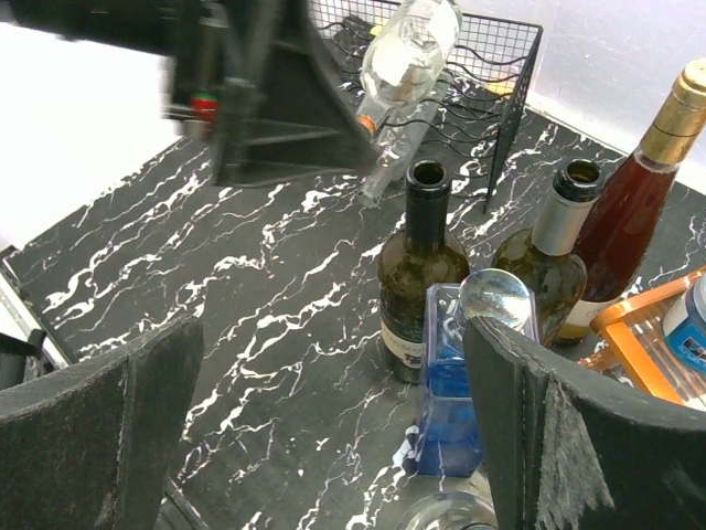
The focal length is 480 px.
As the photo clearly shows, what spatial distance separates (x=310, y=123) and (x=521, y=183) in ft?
1.73

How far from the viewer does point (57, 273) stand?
0.64 m

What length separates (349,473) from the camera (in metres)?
0.48

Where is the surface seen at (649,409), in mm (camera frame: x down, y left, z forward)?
(23, -47, 75)

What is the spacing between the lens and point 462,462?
40.7 cm

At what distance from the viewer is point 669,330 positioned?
35.7 cm

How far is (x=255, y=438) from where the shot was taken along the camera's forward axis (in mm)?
502

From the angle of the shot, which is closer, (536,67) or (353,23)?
(536,67)

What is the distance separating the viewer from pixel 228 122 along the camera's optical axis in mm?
175

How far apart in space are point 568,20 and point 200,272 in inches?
23.55

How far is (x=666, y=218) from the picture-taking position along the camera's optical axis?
61.1cm

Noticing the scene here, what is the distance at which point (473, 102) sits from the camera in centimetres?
75.5

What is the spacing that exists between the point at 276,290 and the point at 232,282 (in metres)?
0.06

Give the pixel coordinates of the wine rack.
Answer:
[504, 66]

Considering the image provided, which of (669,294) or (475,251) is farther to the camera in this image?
(475,251)

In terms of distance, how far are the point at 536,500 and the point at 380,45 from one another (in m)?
0.56

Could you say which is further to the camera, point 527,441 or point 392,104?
point 392,104

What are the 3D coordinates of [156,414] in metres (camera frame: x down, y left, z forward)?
(0.036, 0.047, 0.114)
